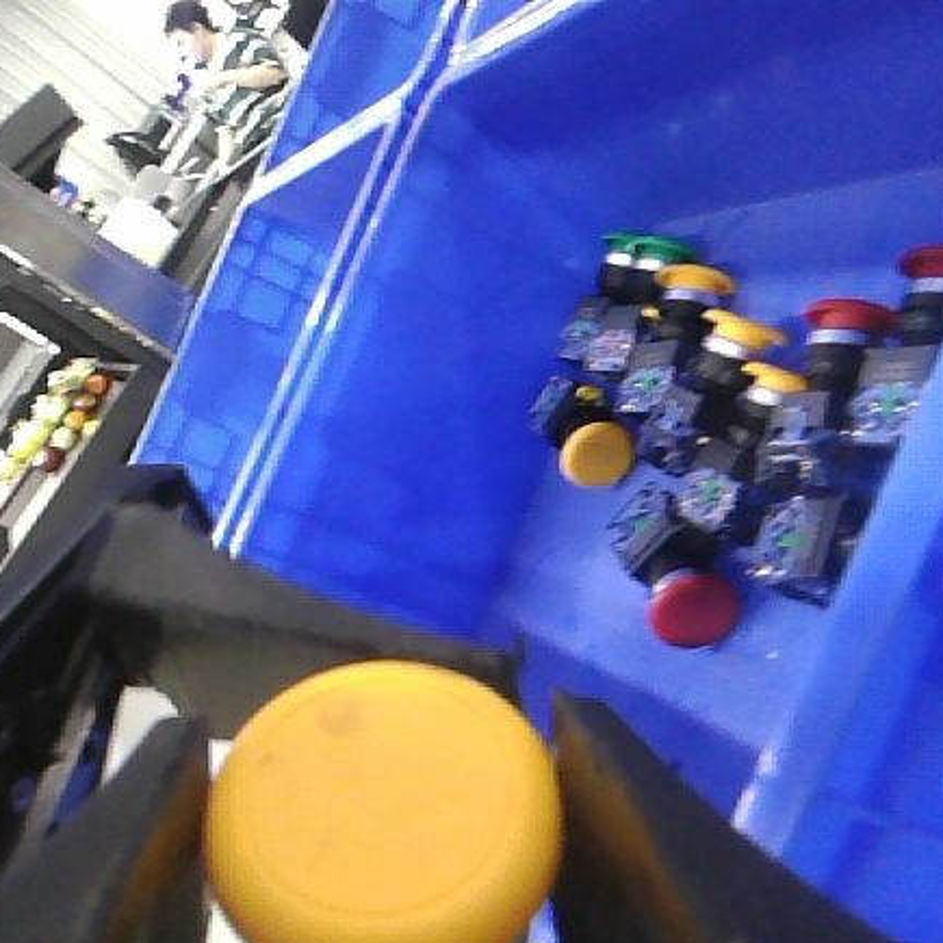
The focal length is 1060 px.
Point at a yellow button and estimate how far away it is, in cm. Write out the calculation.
Position in the image: (382, 829)
Endpoints: (204, 831), (560, 831)
Span in the image = 560 - 204 = 356 px
Actual span ~ 3.2 cm
Depth = focal length * actual span / span in the image = 1060 * 3.2 / 356 = 9.5 cm
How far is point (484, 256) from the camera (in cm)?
61.4
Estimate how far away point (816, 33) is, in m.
0.435
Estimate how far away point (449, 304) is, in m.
0.610
